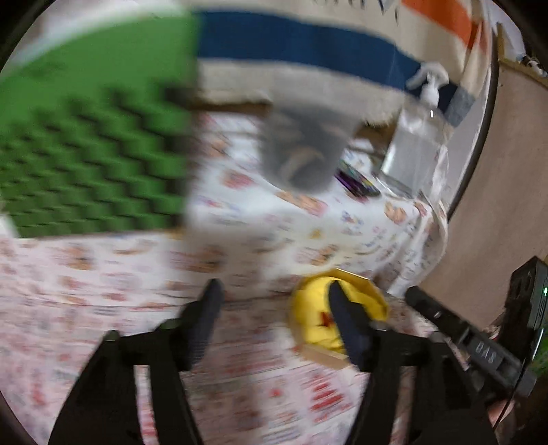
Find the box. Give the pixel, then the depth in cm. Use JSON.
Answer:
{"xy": [313, 308], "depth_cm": 22.7}

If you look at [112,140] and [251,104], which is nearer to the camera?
[112,140]

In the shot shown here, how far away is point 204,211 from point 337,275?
0.195m

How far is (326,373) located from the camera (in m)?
0.189

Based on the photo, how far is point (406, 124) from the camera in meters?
0.221

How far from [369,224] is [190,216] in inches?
7.16

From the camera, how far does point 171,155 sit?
0.324 ft

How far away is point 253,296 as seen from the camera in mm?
251

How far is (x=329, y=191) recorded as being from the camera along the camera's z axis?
0.213 meters

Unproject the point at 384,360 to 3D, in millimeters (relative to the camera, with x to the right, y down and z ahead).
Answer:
(39, 47, 56)

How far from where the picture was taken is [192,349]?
70 mm

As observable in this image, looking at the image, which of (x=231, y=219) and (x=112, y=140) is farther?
(x=231, y=219)

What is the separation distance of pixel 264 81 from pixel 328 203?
0.493ft

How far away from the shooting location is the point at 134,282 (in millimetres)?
173

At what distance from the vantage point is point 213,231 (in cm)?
16.8

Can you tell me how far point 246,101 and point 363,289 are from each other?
0.910 feet

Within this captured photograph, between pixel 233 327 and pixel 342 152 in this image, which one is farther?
pixel 233 327

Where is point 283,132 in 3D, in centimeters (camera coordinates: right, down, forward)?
(1.0, -8.3, 16.8)
